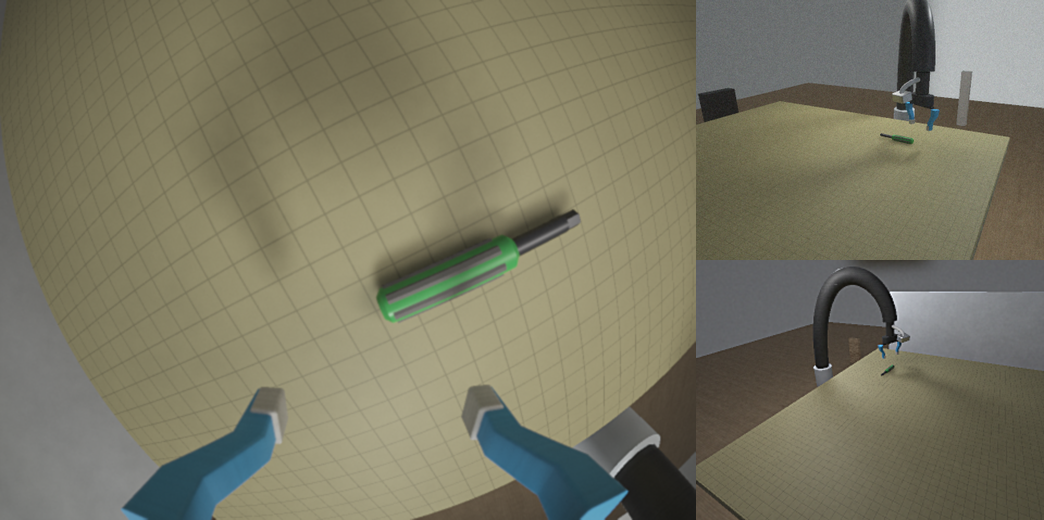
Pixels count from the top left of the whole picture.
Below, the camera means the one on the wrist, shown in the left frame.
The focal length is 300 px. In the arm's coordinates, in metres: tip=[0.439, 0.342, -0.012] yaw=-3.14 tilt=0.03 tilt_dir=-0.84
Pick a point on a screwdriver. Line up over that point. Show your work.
Screwdriver: at (464, 270)
Going straight down, the gripper lands at: (373, 344)
Offset right in the picture: about 0.040 m
Offset up in the picture: about 0.047 m
Picture right, in the arm's axes = (cos(yaw), sin(yaw)) = (cos(-3.14), sin(-3.14)) = (-1.000, -0.002)
Picture up, in the arm's axes = (-sin(yaw), cos(yaw)) = (0.002, -1.000)
Move = offset right * picture right + offset up * picture up = 0.040 * (-1.000, -0.002) + 0.047 * (0.002, -1.000) = (-0.040, -0.047) m
Target = tip + move = (0.439, 0.342) + (-0.040, -0.047) = (0.399, 0.295) m
Distance to move = sqrt((-0.040)^2 + (-0.047)^2) = 0.062 m
Lined up before the move (within 0.02 m)? 0.062 >= 0.02, so no
